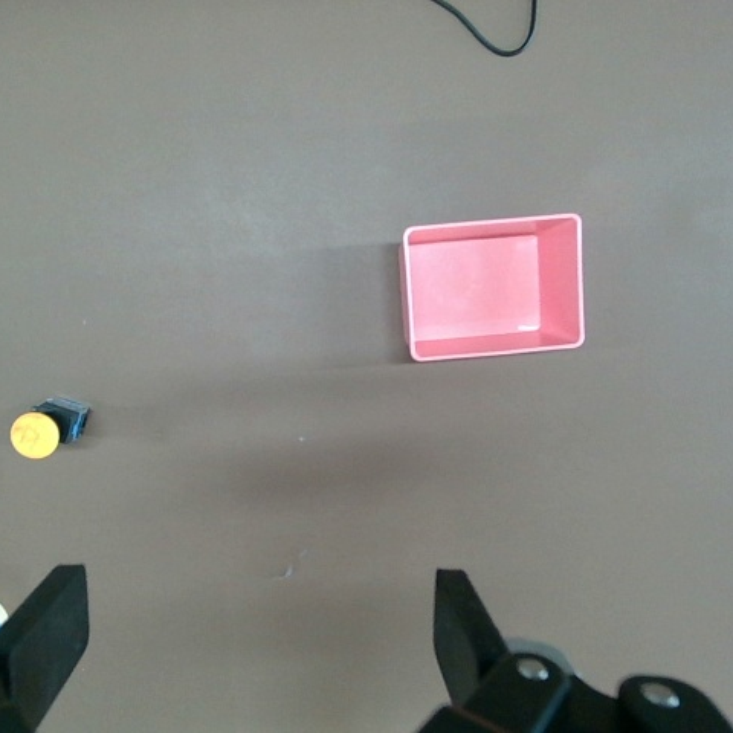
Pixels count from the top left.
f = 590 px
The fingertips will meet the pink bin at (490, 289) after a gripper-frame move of 18.5cm to the right, 8.8cm up and 39.3cm forward.
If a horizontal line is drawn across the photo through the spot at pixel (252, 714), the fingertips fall above it.
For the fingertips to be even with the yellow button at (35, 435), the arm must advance 31.5cm.
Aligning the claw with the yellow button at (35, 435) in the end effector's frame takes 20.6cm to the left and 3.1cm down.
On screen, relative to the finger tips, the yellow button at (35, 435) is higher.
